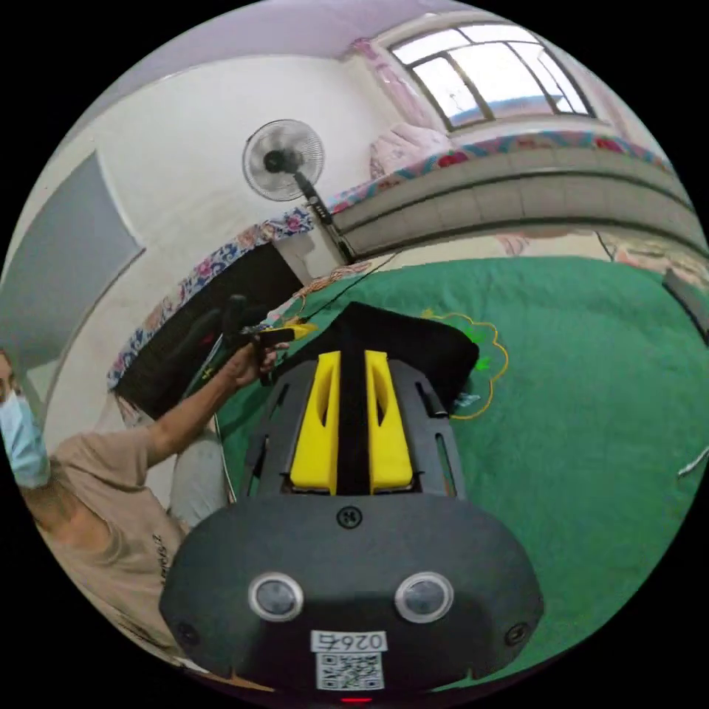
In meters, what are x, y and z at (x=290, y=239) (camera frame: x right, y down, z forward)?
(-0.571, -1.052, 1.588)

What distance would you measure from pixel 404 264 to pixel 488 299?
1.645 ft

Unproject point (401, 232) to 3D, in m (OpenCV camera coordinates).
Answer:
(0.355, -0.992, 1.416)

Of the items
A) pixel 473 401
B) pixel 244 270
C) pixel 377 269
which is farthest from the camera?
pixel 244 270

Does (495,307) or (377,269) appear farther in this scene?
(377,269)

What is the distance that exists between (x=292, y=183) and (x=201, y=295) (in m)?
1.034

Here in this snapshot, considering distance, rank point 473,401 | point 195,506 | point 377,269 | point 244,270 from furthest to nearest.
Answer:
1. point 244,270
2. point 377,269
3. point 195,506
4. point 473,401

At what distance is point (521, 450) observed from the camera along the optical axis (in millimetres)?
209

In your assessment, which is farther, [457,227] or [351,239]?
[351,239]

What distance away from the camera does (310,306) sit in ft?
3.611

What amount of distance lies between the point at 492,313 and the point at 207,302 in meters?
1.705

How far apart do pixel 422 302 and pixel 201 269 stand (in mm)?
1558

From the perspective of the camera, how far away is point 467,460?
0.252 m

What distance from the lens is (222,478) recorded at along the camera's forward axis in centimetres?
50.0

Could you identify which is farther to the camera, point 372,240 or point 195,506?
point 372,240

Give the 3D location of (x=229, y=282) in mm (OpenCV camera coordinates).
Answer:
(-964, -590, 1345)

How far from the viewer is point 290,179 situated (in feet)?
3.490

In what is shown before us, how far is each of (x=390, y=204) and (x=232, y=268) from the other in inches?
50.30

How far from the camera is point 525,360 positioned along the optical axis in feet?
0.937

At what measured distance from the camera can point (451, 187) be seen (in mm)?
927

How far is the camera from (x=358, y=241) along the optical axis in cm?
171.8

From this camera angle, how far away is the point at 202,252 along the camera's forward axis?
1260mm

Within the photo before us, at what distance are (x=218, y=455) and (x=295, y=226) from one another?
1.778m
